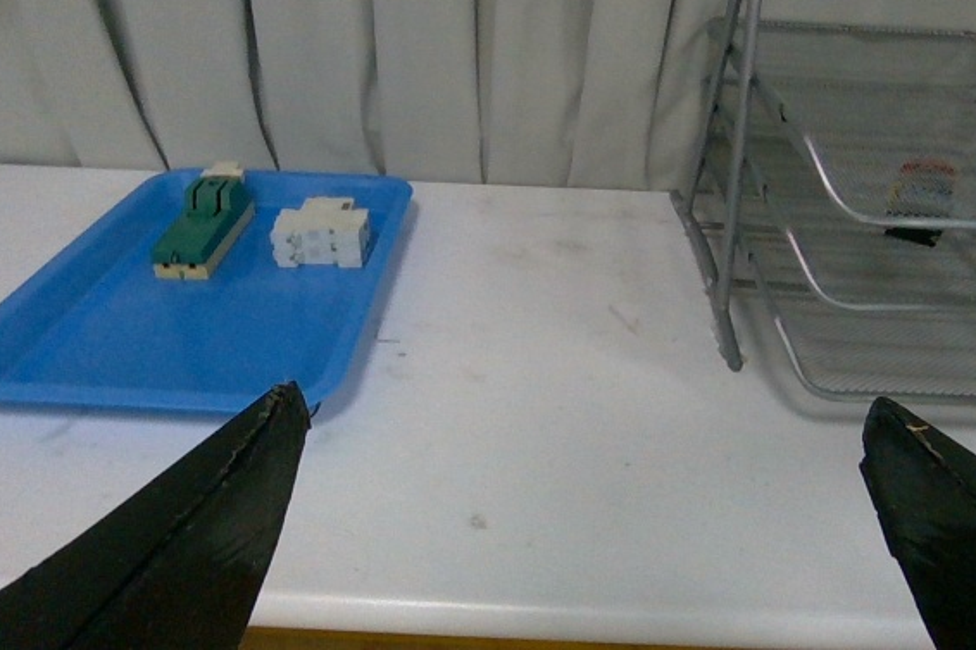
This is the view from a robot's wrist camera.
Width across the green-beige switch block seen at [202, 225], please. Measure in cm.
5.4 cm
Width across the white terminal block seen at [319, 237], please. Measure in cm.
8.3 cm
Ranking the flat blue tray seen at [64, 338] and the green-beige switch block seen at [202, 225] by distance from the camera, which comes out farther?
the green-beige switch block
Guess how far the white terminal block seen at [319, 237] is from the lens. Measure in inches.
23.3 in
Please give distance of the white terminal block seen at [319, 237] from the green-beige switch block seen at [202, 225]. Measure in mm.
107 mm
